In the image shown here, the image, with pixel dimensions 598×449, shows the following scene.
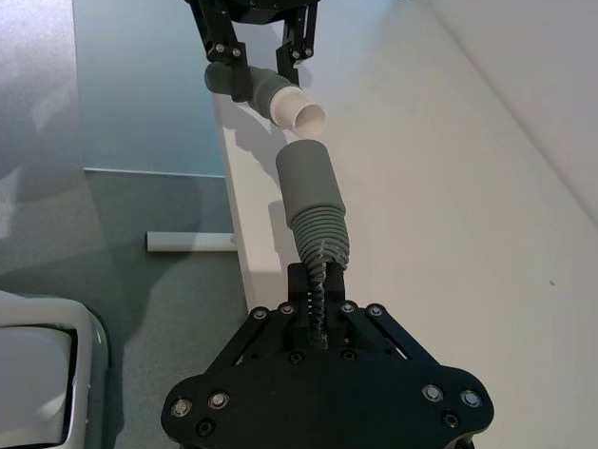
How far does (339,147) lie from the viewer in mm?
419

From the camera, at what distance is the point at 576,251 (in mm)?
449

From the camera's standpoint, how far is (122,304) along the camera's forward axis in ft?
3.75

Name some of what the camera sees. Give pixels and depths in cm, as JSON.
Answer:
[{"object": "plain grey cuff", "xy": [308, 181], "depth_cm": 18.5}, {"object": "pipe", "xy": [322, 243], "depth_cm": 17.1}]

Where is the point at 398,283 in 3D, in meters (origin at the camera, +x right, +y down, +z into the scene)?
(0.087, 0.052, 0.326)

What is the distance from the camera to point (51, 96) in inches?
59.54

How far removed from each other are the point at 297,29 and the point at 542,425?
14.20 inches

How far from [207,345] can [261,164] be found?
0.94 meters

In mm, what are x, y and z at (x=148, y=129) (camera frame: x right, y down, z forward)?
(-506, -319, 1252)

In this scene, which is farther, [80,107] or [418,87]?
[80,107]

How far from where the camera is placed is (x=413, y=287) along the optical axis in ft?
1.08

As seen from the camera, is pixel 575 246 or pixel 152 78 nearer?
pixel 575 246

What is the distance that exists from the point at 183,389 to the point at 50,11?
2.31m

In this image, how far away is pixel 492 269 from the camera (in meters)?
0.38

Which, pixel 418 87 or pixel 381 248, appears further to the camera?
pixel 418 87

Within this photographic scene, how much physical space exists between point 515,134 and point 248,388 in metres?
0.62

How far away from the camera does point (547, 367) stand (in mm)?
328

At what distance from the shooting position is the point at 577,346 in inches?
14.05
